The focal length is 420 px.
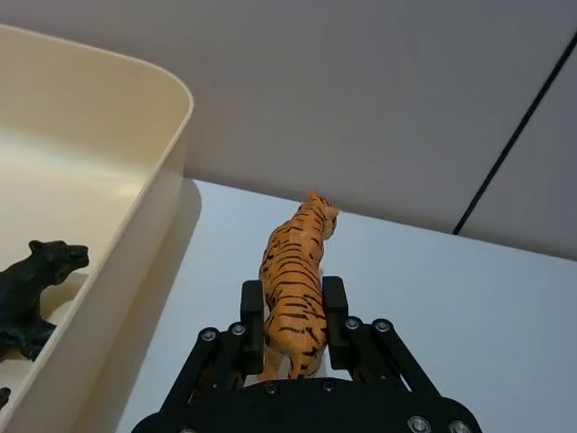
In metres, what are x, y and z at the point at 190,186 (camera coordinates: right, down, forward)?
(-0.069, -0.021, 0.291)

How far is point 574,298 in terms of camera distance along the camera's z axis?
0.29 metres

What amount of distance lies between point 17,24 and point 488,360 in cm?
33.9

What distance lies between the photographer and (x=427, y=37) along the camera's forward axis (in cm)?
22.5

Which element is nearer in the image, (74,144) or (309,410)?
(309,410)

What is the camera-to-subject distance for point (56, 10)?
23.1 cm

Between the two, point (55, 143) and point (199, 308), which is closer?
point (199, 308)

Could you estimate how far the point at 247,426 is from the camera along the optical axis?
4.22 inches

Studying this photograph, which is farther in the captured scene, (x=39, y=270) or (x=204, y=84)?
(x=204, y=84)

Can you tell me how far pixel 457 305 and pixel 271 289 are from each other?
0.499 ft

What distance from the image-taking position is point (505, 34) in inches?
8.74

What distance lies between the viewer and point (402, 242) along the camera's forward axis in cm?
29.2

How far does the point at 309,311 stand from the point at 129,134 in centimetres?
17.2

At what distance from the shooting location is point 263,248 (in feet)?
0.87

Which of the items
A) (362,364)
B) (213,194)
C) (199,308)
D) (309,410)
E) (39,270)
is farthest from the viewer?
(213,194)

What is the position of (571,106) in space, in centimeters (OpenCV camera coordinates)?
(16.8, -6.5, 24.6)

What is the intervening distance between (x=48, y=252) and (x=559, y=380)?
283 mm

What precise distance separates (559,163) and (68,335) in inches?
11.47

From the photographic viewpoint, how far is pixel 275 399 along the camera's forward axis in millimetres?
116

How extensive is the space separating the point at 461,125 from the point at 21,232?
0.877 ft

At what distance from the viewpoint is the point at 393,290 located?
0.859 feet

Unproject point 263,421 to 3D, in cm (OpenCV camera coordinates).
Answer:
(-0.7, 5.3, 10.8)

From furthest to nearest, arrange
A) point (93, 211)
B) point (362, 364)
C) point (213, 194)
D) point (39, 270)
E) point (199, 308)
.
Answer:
point (213, 194) > point (93, 211) > point (199, 308) > point (39, 270) > point (362, 364)
